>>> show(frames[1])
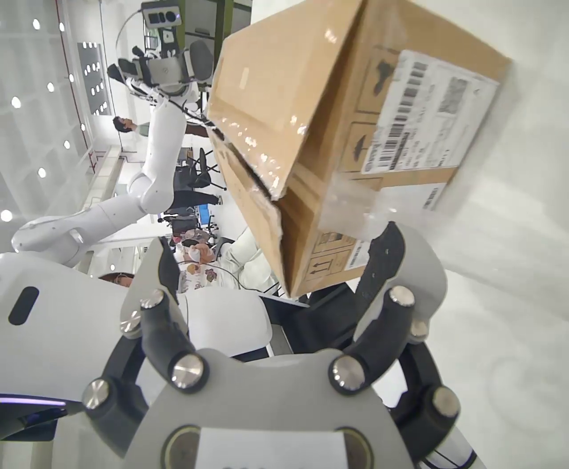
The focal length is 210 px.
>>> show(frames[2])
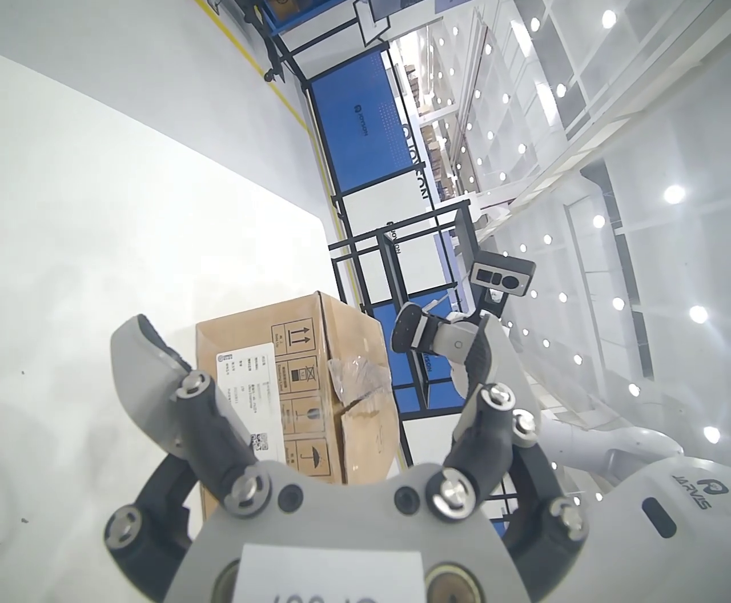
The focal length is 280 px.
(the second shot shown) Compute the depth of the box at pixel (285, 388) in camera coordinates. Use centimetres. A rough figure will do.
27 centimeters
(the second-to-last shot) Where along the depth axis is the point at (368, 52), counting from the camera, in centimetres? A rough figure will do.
11 centimeters
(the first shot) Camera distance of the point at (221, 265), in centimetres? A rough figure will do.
118 centimeters
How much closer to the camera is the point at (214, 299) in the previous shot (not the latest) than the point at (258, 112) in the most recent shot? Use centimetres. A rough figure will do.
158 centimeters
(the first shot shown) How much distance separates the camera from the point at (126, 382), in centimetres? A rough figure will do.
7 centimeters
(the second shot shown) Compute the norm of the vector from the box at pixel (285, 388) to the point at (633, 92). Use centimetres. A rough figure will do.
514 centimeters
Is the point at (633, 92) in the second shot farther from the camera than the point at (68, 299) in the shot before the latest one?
yep
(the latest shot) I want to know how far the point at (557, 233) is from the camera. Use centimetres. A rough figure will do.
485 centimeters
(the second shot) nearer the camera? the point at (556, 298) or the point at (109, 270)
the point at (109, 270)
